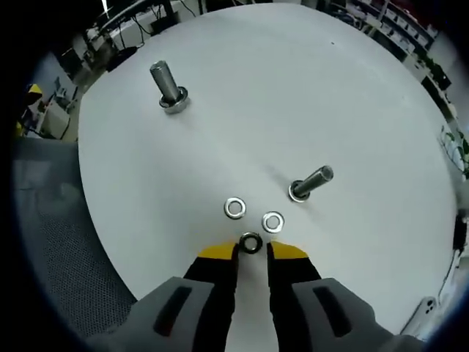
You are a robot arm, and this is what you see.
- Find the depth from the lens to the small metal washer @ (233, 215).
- about 131 millimetres
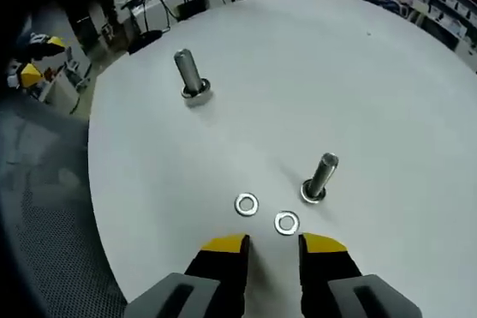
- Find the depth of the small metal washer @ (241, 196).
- about 143 millimetres
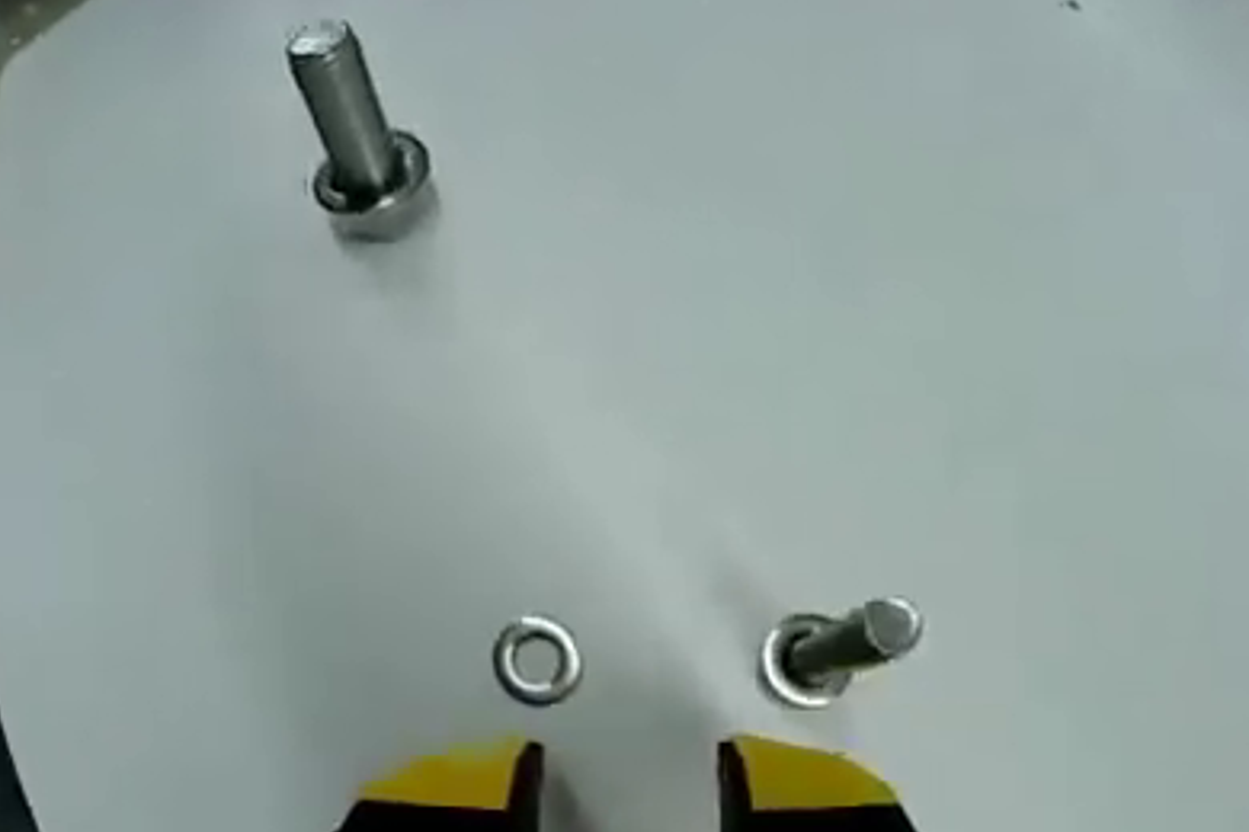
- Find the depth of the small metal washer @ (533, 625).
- about 145 millimetres
